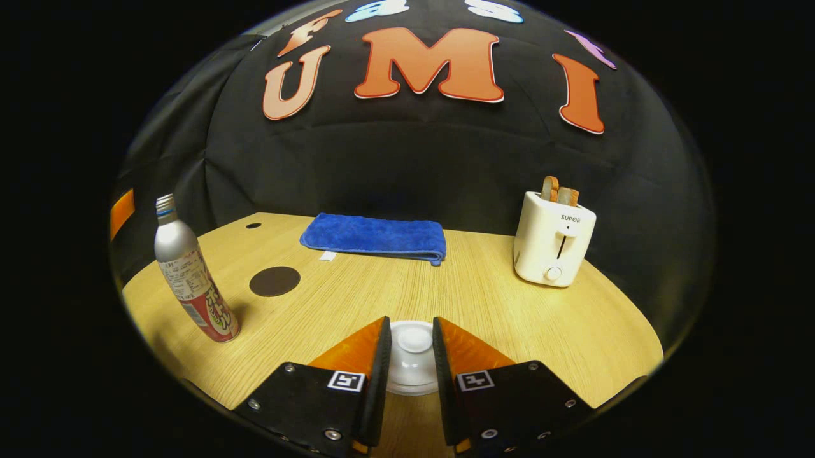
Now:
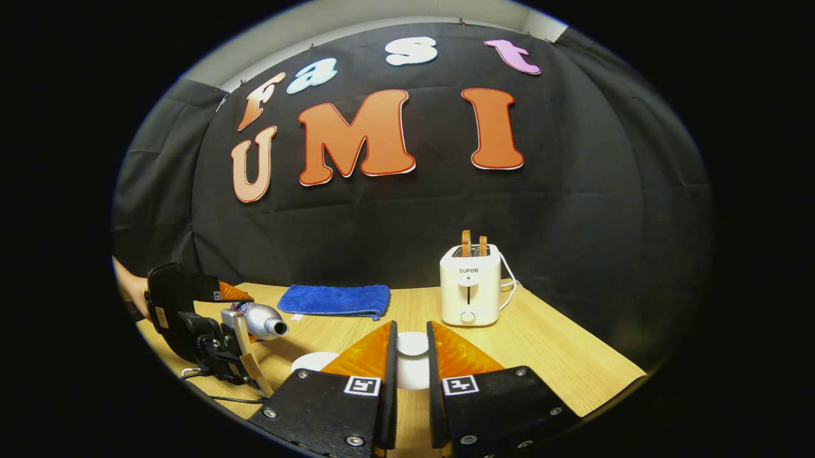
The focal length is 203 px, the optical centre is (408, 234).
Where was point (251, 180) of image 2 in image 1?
[286, 97]
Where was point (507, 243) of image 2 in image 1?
hidden
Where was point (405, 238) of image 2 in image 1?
[476, 173]
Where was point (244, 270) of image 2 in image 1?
[260, 198]
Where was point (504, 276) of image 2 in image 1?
hidden
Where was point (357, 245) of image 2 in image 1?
[416, 173]
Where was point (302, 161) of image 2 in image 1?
[360, 76]
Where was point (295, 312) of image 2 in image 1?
[326, 249]
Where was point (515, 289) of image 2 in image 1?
hidden
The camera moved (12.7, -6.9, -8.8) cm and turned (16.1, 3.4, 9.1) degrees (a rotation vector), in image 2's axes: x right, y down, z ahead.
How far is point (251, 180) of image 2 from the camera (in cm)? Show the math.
In image 1: (286, 97)
Lens distortion: too large to triangulate
Depth by eye ≈ 58.0 cm
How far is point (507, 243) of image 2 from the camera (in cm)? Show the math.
In image 1: hidden, so can't triangulate
Depth by eye ≈ 55.1 cm
